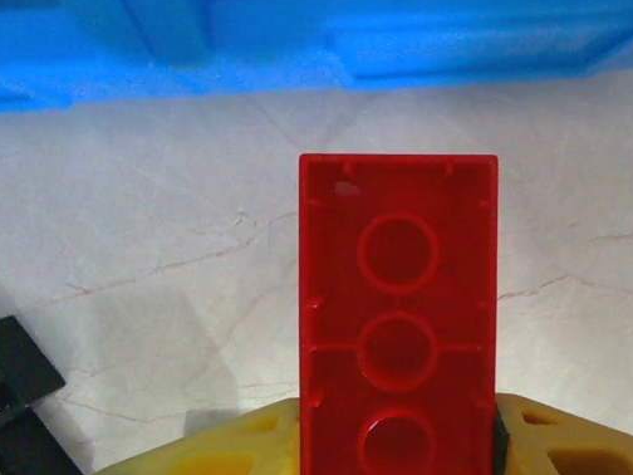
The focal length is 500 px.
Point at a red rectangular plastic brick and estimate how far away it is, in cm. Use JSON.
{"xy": [398, 230], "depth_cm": 7.9}
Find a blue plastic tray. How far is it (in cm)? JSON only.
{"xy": [111, 15], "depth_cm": 10.1}
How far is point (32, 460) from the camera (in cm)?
16.3
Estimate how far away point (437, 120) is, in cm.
17.0
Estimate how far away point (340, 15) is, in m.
0.112
